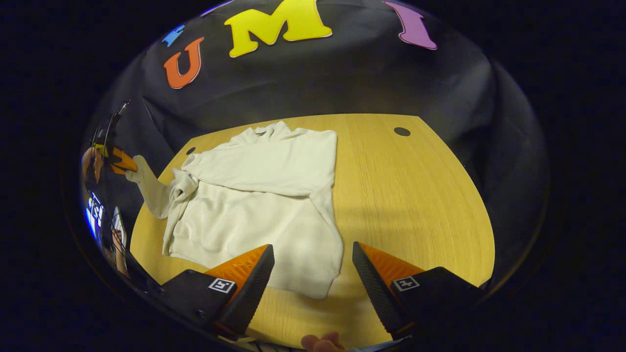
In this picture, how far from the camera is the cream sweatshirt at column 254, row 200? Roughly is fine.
11 inches.

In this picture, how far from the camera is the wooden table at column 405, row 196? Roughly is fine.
11 inches.

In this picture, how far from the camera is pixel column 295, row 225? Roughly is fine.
10 inches.

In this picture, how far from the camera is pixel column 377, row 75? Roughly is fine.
16 inches.

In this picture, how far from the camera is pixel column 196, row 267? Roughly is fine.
8 inches.

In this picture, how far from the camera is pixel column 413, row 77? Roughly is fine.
14 inches.

